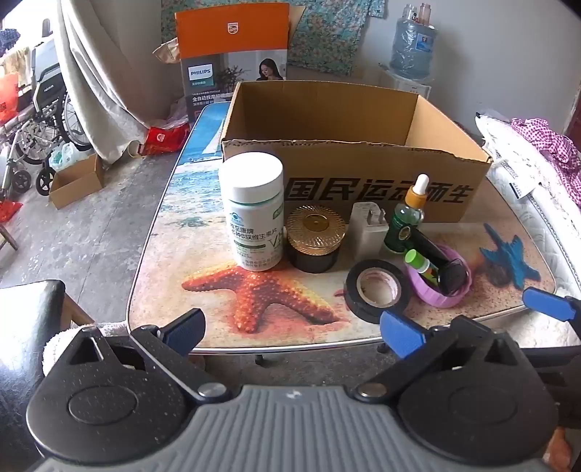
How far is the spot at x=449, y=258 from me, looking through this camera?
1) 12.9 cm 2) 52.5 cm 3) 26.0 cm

3

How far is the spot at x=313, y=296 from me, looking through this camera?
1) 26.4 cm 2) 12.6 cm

1

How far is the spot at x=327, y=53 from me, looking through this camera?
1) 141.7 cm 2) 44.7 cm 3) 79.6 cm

1

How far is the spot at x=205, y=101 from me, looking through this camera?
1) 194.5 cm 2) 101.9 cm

2

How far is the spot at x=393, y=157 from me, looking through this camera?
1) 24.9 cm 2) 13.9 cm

1

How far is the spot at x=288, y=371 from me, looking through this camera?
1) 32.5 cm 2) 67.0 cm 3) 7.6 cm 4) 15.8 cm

2

